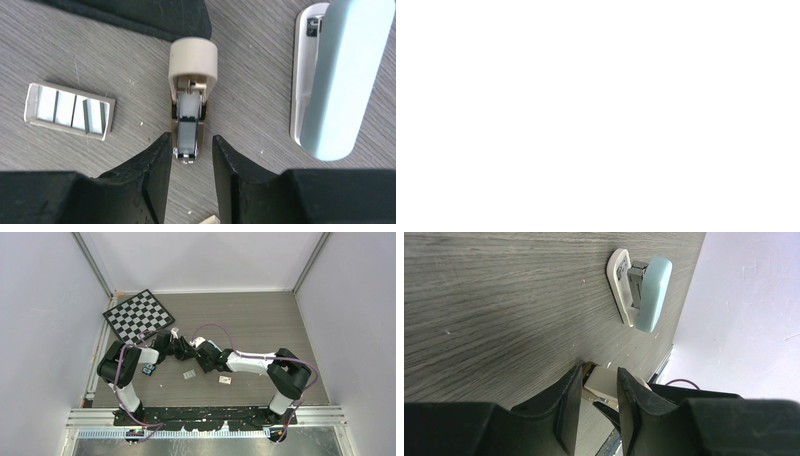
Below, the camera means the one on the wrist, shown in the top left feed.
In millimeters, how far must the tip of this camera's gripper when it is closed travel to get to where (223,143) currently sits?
36

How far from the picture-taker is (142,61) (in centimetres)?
15.0

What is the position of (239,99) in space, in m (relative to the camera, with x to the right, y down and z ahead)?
(0.035, -0.011, 0.161)

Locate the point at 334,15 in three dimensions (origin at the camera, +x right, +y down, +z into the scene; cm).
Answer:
(7.6, -5.4, 10.9)

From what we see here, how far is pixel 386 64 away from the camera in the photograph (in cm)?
15.9

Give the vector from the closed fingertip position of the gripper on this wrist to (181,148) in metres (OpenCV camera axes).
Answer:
(-0.008, 0.008, 0.001)

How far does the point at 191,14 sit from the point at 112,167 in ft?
0.46

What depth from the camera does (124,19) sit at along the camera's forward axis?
0.240 feet

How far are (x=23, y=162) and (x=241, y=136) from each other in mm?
182

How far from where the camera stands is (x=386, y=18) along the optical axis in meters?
0.10

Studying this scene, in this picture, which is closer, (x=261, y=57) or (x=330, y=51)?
(x=330, y=51)

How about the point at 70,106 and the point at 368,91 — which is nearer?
the point at 368,91

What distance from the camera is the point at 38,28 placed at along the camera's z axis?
0.14 meters

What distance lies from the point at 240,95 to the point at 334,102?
6.3 cm

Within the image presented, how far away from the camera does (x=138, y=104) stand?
0.16m

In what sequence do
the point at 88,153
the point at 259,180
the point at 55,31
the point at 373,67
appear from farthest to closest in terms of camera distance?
the point at 88,153, the point at 55,31, the point at 373,67, the point at 259,180

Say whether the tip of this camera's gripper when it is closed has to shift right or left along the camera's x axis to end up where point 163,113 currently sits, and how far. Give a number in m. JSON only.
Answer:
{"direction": "left", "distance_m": 0.022}

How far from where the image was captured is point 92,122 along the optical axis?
0.496 feet

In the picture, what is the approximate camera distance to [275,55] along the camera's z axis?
15.3 cm

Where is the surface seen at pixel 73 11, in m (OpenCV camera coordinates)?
(-0.036, -0.031, 0.059)

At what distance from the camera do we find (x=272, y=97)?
0.16 meters

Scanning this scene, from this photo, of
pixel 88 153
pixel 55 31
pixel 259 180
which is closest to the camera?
pixel 259 180

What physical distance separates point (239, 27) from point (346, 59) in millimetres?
71

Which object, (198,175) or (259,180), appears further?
(198,175)

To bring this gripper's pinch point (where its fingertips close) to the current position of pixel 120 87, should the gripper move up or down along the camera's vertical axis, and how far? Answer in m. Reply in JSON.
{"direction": "up", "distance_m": 0.038}

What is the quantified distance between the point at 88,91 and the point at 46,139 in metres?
0.06

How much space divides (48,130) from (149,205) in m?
0.14
